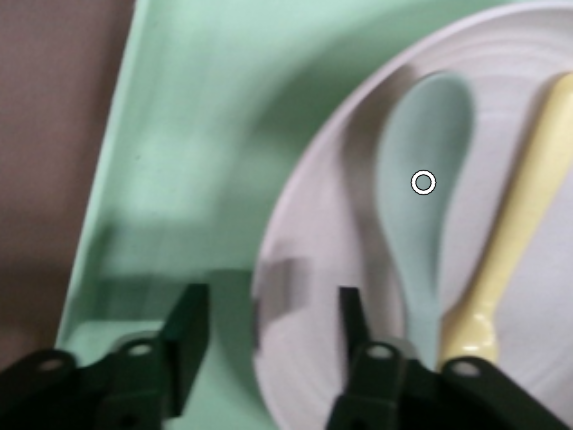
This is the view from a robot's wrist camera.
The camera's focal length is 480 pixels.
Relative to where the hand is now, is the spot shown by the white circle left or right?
right
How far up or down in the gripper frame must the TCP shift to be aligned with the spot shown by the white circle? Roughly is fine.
5 cm up
